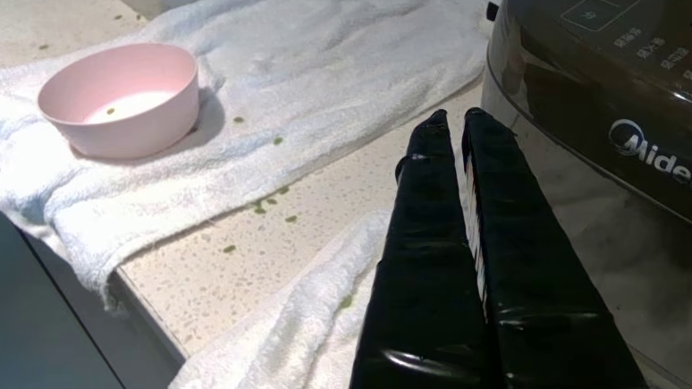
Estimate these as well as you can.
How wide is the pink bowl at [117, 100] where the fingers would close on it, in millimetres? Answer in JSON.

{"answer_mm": 120}

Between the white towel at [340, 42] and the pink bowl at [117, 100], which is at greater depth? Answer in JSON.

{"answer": "white towel"}

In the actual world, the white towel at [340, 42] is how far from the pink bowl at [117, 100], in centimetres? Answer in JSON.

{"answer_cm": 21.3}

